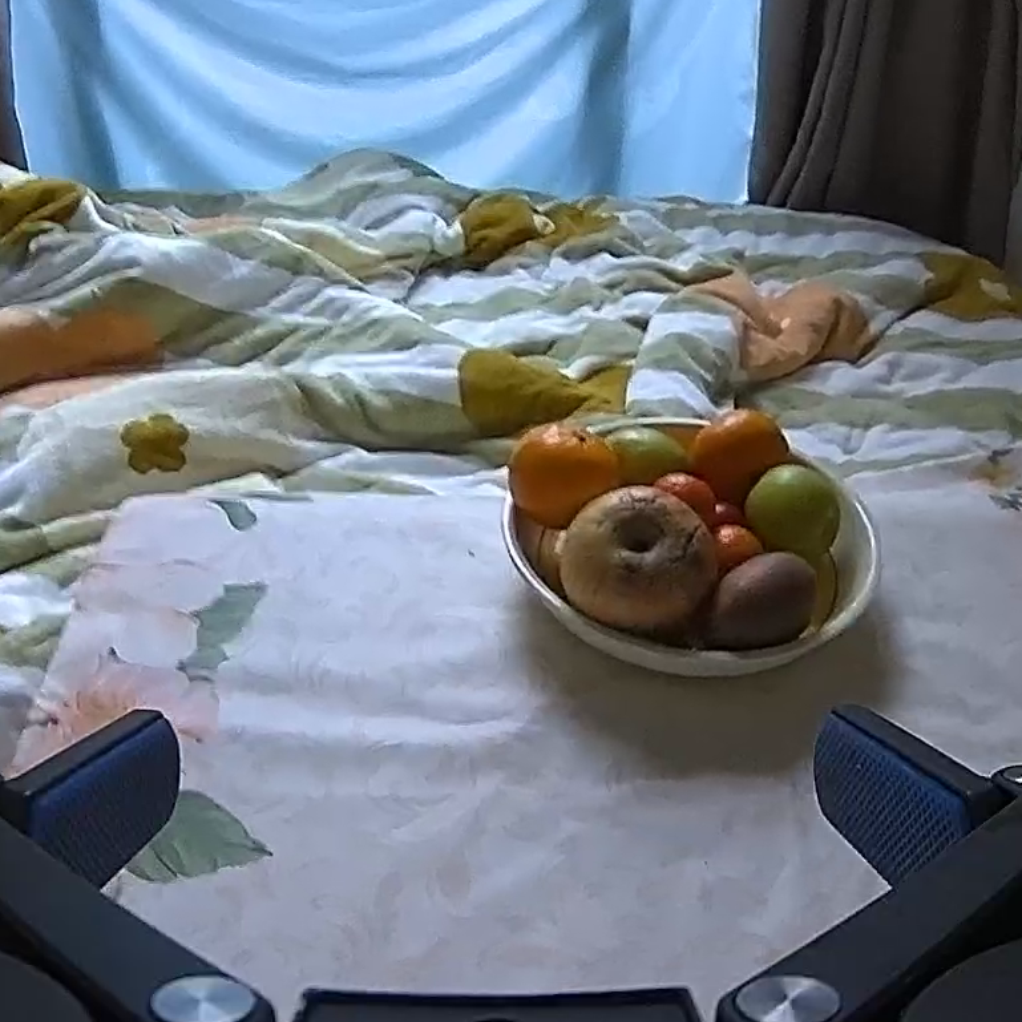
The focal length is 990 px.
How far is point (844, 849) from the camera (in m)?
0.378
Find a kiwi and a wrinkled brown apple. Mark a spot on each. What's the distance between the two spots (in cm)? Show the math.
Kiwi: pixel (764, 598), depth ≈ 43.4 cm
Wrinkled brown apple: pixel (642, 554), depth ≈ 43.6 cm
Offset across the image ≈ 6.0 cm
Depth offset = 43.6 - 43.4 = 0.2 cm
Distance = √(offset across the image² + depth offset²) = √(6.0² + 0.2²) = 6.0 cm
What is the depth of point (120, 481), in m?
0.860
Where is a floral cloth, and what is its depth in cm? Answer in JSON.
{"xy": [443, 760], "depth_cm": 42.0}
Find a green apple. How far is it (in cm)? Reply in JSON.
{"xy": [791, 505], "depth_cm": 49.5}
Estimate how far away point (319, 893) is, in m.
0.363
